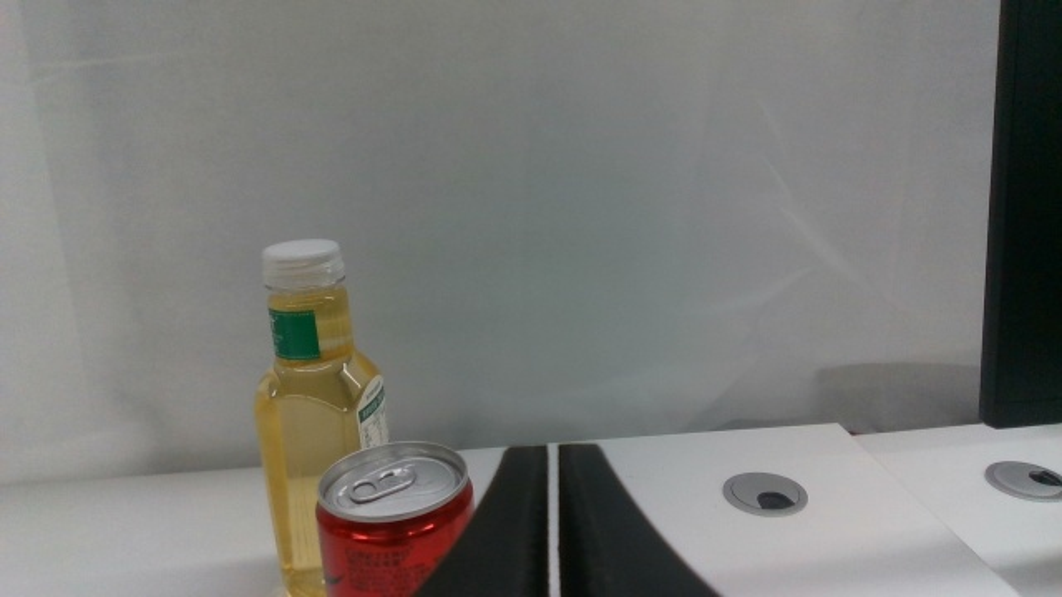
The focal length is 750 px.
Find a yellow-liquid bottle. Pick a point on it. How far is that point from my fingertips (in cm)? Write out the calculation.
Where the fingertips would meet: pixel (567, 505), depth ≈ 11.9 cm
Yellow-liquid bottle: pixel (319, 400), depth ≈ 39.4 cm
Ahead = object depth - fingertip depth = 39.4 - 11.9 = 27.5 cm
Right of the fingertips ≈ -11.3 cm
Down from the fingertips ≈ 1.9 cm
Straight-line distance = √(ahead² + right² + down²) = √(27.5² + (-11.3)² + 1.9²) = 29.8 cm
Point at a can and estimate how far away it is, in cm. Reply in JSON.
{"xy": [395, 488], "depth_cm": 26.4}
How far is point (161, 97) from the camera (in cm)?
53.2
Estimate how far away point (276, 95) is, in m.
0.542
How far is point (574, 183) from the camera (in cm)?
58.7
